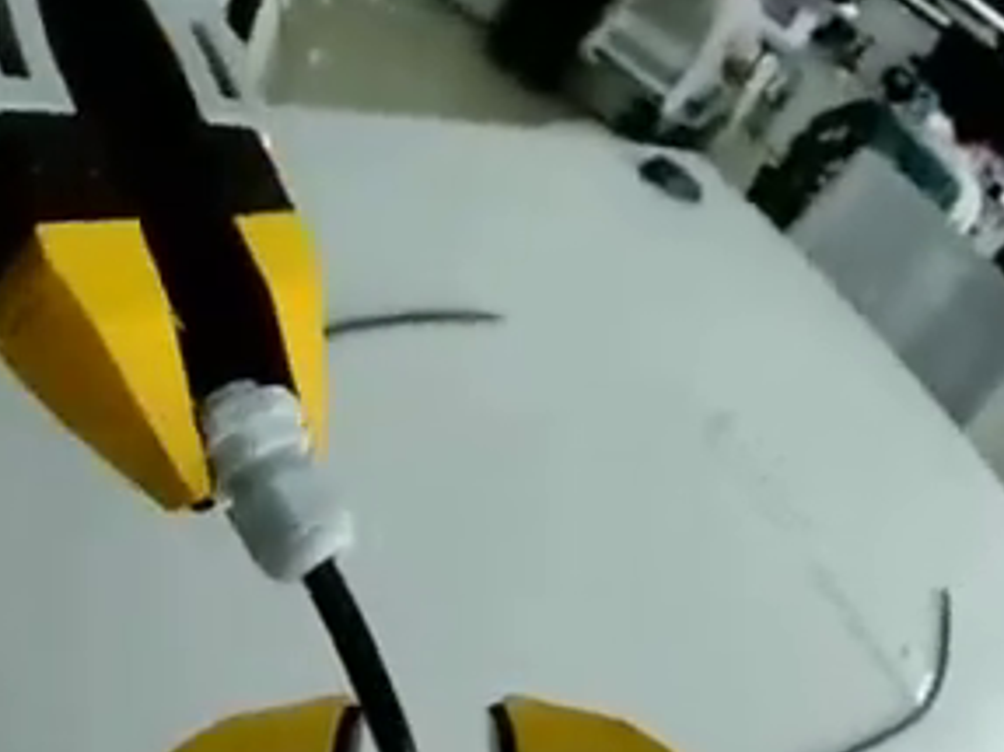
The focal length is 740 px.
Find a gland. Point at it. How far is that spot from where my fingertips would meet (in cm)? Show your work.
Where the fingertips would meet: at (417, 683), depth: about 12.5 cm
Gland: at (267, 466), depth: about 11.2 cm
Forward = object depth - fingertip depth = 11.2 - 12.5 = -1.3 cm
Right of the fingertips: about -2.4 cm
Down from the fingertips: about -4.3 cm
Total distance = sqrt(forward^2 + right^2 + down^2) = sqrt((-1.3)^2 + (-2.4)^2 + (-4.3)^2) = 5.1 cm
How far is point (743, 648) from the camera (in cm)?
41.3
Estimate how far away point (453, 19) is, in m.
3.811
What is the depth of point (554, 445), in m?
0.485
